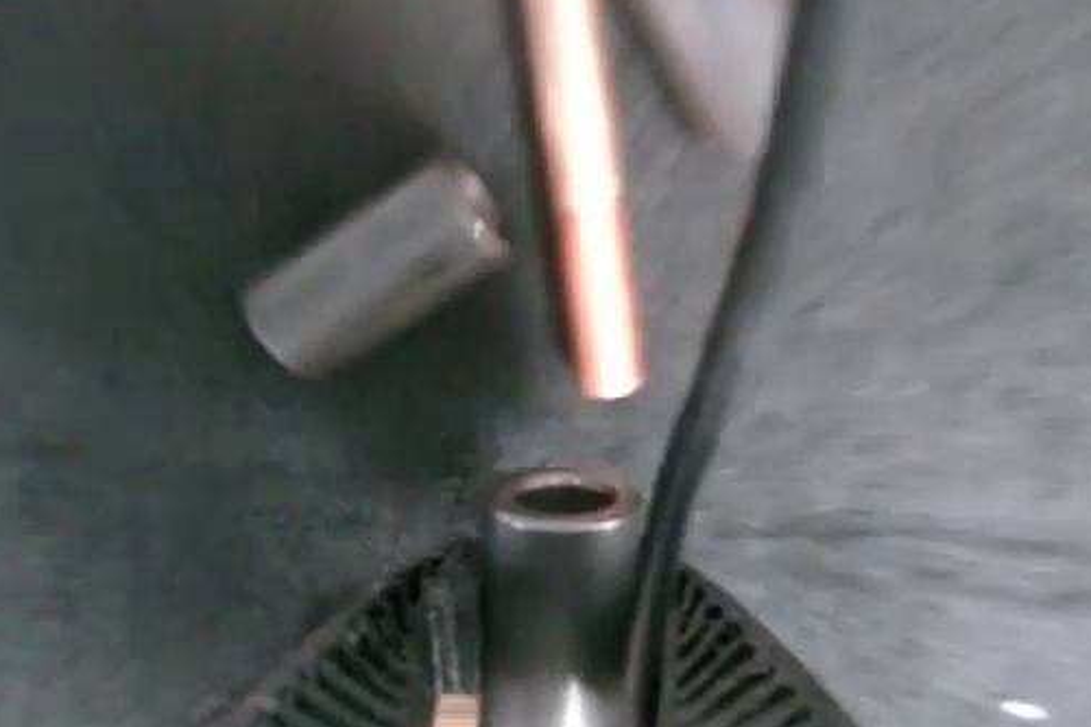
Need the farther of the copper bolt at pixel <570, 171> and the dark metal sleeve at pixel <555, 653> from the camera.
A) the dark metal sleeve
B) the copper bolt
B)
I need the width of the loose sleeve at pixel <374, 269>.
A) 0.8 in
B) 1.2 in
A)
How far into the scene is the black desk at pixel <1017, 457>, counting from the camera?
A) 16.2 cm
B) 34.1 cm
A)
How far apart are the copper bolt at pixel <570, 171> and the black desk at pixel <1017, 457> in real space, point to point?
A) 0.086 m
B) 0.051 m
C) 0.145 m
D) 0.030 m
A)
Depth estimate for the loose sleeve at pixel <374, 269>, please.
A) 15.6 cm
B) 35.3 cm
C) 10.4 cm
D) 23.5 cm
A)
